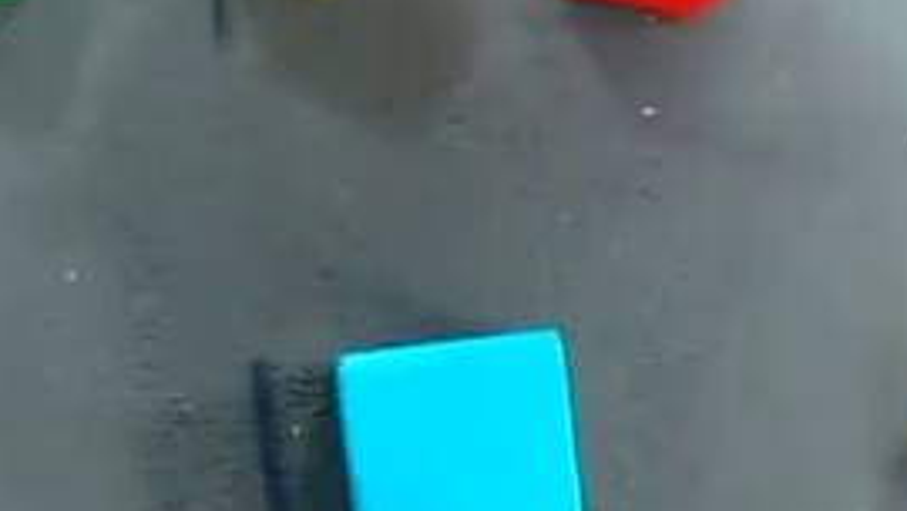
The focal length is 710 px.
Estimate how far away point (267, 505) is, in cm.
11.6
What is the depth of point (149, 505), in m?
0.112
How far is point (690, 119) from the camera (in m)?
0.134
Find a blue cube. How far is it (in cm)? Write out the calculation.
Pixel: (461, 428)
Endpoints: (346, 468), (573, 440)
Apparent size = √((573 - 346)² + (468 - 440)²) = 229 px
True size ≈ 3.1 cm
Distance from the camera = focal length · true size / apparent size = 710 · 3.1 / 229 = 9.6 cm
